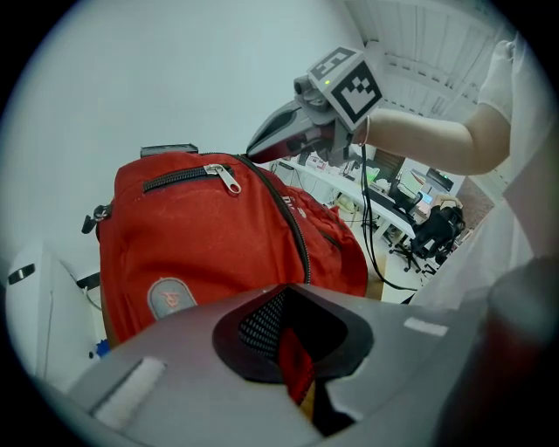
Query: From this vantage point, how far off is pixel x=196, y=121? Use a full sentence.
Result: Pixel x=196, y=121 is at a depth of 503 mm.
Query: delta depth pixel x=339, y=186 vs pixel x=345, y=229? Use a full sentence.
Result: Taking pixel x=345, y=229 as the reference, pixel x=339, y=186 is farther away by 458 mm.
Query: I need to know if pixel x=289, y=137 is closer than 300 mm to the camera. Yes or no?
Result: yes
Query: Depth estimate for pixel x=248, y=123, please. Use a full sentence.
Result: The camera is separated from pixel x=248, y=123 by 713 mm.
